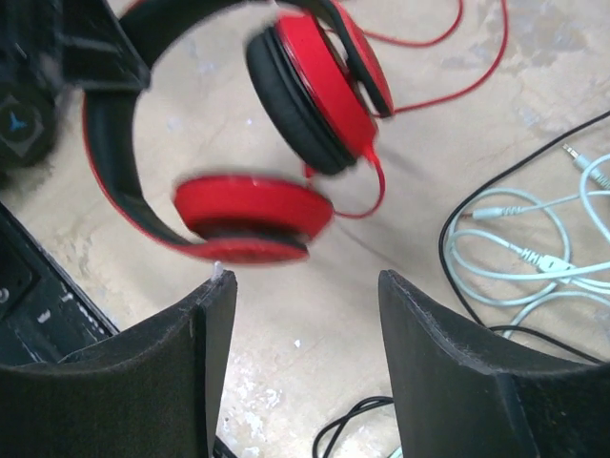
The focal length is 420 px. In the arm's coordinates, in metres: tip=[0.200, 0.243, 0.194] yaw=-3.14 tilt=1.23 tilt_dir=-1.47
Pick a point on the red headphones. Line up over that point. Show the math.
Red headphones: at (256, 215)
Going straight down, the gripper lands at: (370, 328)
Offset right in the picture: about -0.030 m
Offset up in the picture: about 0.036 m
Picture right, in the arm's axes = (cos(yaw), sin(yaw)) = (cos(-3.14), sin(-3.14)) = (-1.000, -0.002)
Picture up, in the arm's axes = (-sin(yaw), cos(yaw)) = (0.002, -1.000)
Move = offset right * picture right + offset up * picture up = -0.030 * (-1.000, -0.002) + 0.036 * (0.002, -1.000) = (0.030, -0.036) m
New position = tip + move = (0.200, 0.243) + (0.030, -0.036) = (0.230, 0.207) m
Length of the move = sqrt(0.030^2 + (-0.036)^2) = 0.047 m
Already lined up (within 0.02 m)? 0.047 >= 0.02, so no
